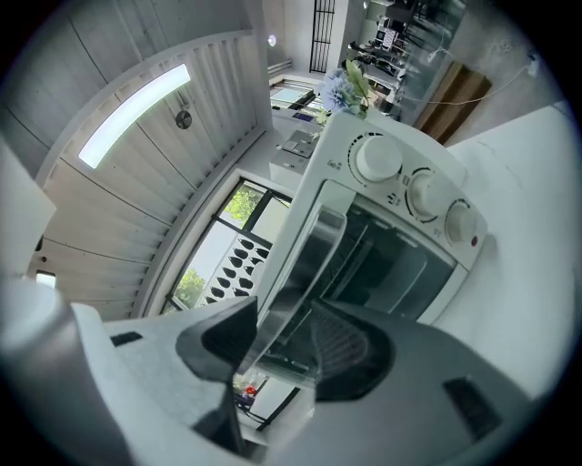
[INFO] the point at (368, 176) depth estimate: 0.10 meters
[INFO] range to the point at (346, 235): 0.16 meters
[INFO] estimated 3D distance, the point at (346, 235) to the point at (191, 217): 2.47 meters
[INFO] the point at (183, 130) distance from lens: 1.29 meters
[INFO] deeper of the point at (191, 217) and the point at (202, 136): the point at (191, 217)
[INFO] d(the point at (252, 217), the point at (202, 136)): 1.54 meters
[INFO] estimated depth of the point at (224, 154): 2.23 meters
